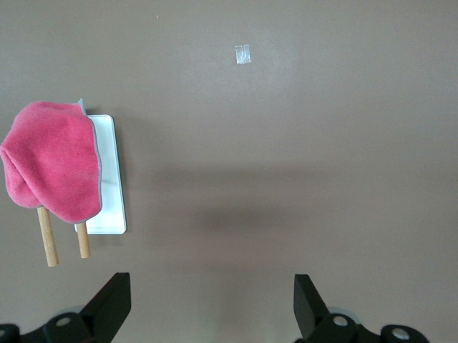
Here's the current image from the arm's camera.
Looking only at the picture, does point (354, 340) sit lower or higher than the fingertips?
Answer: lower
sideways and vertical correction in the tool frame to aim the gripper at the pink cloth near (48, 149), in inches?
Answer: left: 10.0 inches, up: 3.1 inches
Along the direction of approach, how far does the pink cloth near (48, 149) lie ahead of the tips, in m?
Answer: around 0.239 metres
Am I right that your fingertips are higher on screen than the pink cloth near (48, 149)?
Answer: no
